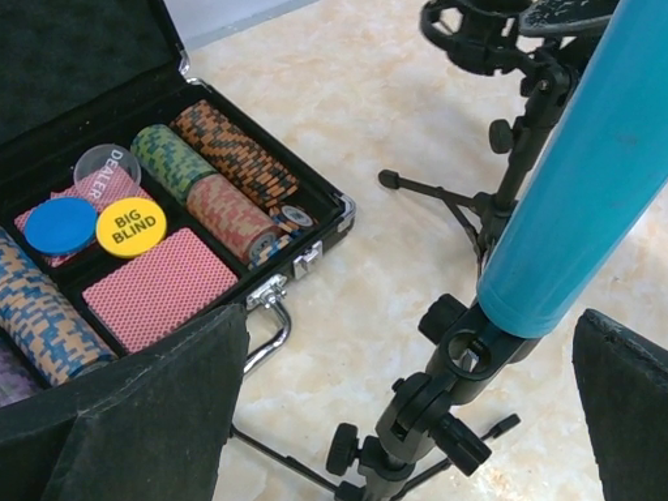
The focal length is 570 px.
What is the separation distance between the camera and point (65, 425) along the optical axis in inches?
3.10

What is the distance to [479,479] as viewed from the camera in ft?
1.23

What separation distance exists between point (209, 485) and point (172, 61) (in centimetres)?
46.7

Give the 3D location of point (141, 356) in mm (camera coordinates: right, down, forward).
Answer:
(-36, 20, 112)

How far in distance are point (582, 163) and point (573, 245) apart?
1.03 inches

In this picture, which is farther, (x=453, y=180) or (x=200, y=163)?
(x=453, y=180)

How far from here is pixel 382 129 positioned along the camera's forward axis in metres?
0.55

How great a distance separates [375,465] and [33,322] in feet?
0.84

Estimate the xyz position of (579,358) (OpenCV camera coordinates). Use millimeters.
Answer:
(62, 27, 135)

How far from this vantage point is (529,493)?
0.37 meters

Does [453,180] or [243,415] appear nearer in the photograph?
[243,415]

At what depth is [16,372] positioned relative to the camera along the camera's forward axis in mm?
369

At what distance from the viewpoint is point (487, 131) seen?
21.93 inches

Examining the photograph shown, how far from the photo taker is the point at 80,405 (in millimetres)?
88

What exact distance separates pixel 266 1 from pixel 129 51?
0.22m

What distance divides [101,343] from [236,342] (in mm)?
269

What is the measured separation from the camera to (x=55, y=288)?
406 mm

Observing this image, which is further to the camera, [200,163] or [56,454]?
[200,163]

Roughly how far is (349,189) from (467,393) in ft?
1.12

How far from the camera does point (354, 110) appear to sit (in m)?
0.56

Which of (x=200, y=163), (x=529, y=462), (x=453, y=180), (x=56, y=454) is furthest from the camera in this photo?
(x=453, y=180)

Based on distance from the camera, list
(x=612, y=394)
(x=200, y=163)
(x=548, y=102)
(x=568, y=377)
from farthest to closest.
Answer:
(x=200, y=163), (x=568, y=377), (x=548, y=102), (x=612, y=394)

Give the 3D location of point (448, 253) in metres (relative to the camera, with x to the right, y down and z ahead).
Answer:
(0.098, 0.003, 0.475)
